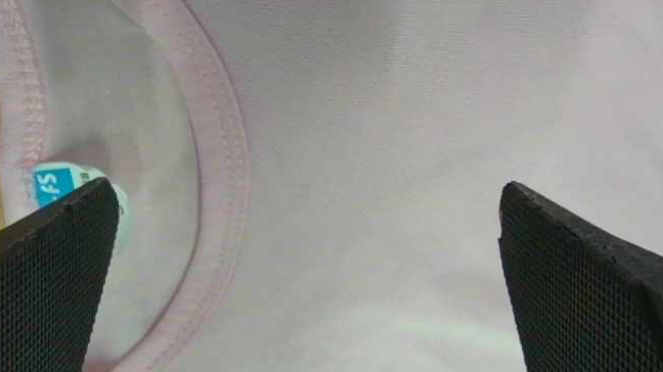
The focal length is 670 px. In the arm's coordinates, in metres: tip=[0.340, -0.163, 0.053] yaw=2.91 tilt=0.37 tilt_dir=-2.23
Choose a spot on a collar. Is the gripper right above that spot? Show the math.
Collar: at (215, 102)
Where the gripper would land: (283, 96)
Gap right in the image ≈ -0.019 m
Gap up in the image ≈ 0.000 m
Image right, in the arm's axes = (cos(yaw), sin(yaw)) = (cos(2.91), sin(2.91)) = (-0.973, 0.230)
Image up, in the arm's axes = (-sin(yaw), cos(yaw)) = (-0.230, -0.973)
Move = gap right · image right + gap up · image up = -0.019 · (-0.973, 0.230) + 0.000 · (-0.230, -0.973) = (0.018, -0.004) m
Target = tip + move = (0.340, -0.163) + (0.018, -0.004) = (0.358, -0.167) m
Distance to move = √(0.018² + (-0.004)²) = 0.018 m
Lined up (within 0.02 m)? 0.018 < 0.02, so yes
